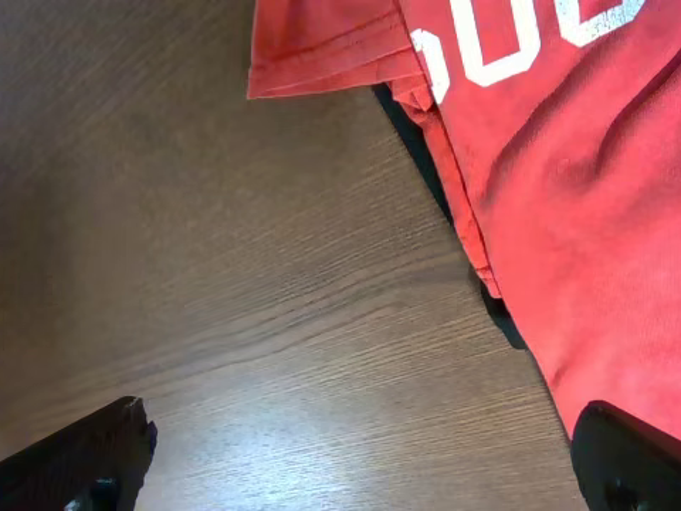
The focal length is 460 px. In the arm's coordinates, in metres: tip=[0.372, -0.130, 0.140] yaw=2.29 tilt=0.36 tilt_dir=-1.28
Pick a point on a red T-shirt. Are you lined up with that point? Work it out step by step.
Red T-shirt: at (619, 118)
Spot straight below the gripper: (459, 246)
Error right in the picture: about 0.058 m
Error up in the picture: about 0.061 m
Picture right, in the arm's axes = (cos(yaw), sin(yaw)) = (cos(2.29), sin(2.29)) = (-0.659, 0.752)
Picture up, in the arm's axes = (-sin(yaw), cos(yaw)) = (-0.752, -0.659)
Move = error right * picture right + error up * picture up = 0.058 * (-0.659, 0.752) + 0.061 * (-0.752, -0.659) = (-0.084, 0.003) m
New position = tip + move = (0.372, -0.130) + (-0.084, 0.003) = (0.288, -0.127) m
Length of the move = sqrt((-0.084)^2 + 0.003^2) = 0.084 m
Lined up (within 0.02 m)? 0.084 >= 0.02, so no
